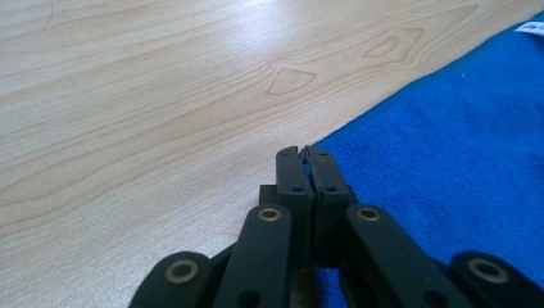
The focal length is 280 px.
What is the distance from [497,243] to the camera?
10.5 centimetres

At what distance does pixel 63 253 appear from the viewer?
9.7 centimetres

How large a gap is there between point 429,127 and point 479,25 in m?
0.131

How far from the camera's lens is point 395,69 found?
0.170 meters

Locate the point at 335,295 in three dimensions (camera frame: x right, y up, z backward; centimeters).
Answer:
(2.0, -4.4, -8.7)

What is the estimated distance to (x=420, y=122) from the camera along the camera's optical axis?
14.5 centimetres

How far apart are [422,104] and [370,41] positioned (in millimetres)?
55

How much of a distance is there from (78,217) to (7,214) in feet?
0.078

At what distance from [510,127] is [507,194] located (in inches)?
2.16

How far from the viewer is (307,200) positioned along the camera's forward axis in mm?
78

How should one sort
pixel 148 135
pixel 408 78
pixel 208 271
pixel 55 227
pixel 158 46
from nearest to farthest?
pixel 208 271, pixel 55 227, pixel 148 135, pixel 158 46, pixel 408 78

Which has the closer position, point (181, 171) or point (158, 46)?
point (181, 171)

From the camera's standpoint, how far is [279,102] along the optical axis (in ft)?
0.473

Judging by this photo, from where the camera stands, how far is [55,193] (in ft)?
0.348

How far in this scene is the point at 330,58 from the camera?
16.6cm

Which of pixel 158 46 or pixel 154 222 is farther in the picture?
pixel 158 46

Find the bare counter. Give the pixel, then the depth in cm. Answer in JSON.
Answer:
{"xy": [148, 109], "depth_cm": 13.0}

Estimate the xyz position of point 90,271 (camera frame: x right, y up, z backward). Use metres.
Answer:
(-0.063, -0.041, -0.096)
